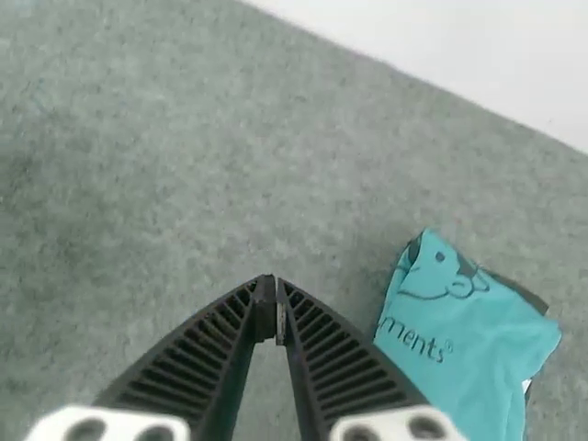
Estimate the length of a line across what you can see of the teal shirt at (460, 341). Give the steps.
True size ≈ 13.3 cm
Edge pixels: (388, 289), (520, 386)
Size in the image = sqrt((520 - 388)^2 + (386 - 289)^2) = 164 px
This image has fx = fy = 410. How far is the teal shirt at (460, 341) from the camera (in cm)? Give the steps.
Depth = focal length * true size / size in the image = 410 * 13.3 / 164 = 33.2 cm
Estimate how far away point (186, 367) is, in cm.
9.0
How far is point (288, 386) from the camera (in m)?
0.339
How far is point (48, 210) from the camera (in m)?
0.333
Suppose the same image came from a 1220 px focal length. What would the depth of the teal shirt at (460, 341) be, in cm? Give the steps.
Depth = focal length * true size / size in the image = 1220 * 13.3 / 164 = 98.9 cm
